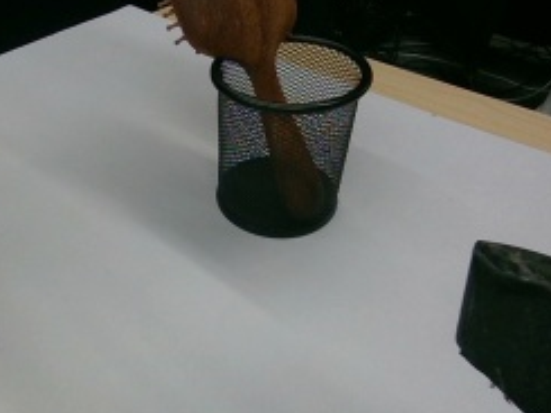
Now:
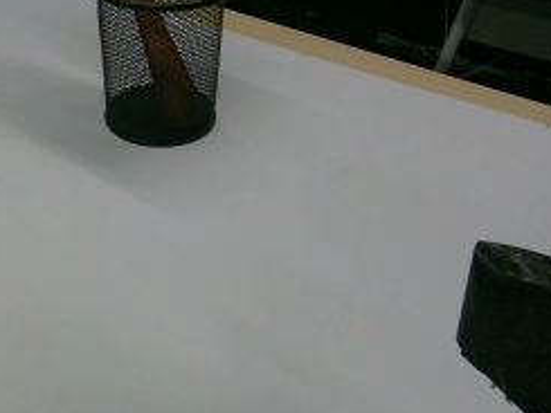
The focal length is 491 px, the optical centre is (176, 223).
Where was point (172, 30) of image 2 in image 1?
[301, 129]
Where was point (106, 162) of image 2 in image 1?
[219, 254]
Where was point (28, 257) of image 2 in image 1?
[143, 373]
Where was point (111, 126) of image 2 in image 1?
[223, 209]
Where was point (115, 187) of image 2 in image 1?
[230, 287]
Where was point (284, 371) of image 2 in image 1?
out of view
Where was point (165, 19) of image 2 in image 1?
[295, 119]
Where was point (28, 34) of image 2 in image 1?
[132, 89]
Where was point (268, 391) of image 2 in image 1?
out of view
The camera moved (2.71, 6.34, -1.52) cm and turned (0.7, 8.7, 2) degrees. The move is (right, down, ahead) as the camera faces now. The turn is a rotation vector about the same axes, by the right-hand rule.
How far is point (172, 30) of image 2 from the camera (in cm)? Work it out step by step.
Same point in image 1: (301, 129)
Lens distortion: small
With the camera's turn undone = (301, 129) rotated by (-0.7, -8.7, -2) degrees = (221, 135)
Shift in y = 135 − 30 = 105 px
Pixels from centre = 135 − 223 = -88 px
Depth = (focal length × move down − pixels from centre × move ahead) / shift = (491 × 6.34 − (-88) × (-1.52)) / 105 = (3112.94 − 133.76) / 105 = 2979.18 / 105 = 28.4 cm
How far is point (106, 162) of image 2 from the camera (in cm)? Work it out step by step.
Same point in image 1: (219, 254)
Lens distortion: small
With the camera's turn undone = (219, 254) rotated by (-0.7, -8.7, -2) degrees = (145, 260)
Shift in y = 260 − 162 = 98 px
Pixels from centre = 260 − 223 = 37 px
Depth = (focal length × move down − pixels from centre × move ahead) / shift = (491 × 6.34 − 37 × (-1.52)) / 98 = (3112.94 − (-56.24)) / 98 = 3169.18 / 98 = 32.3 cm
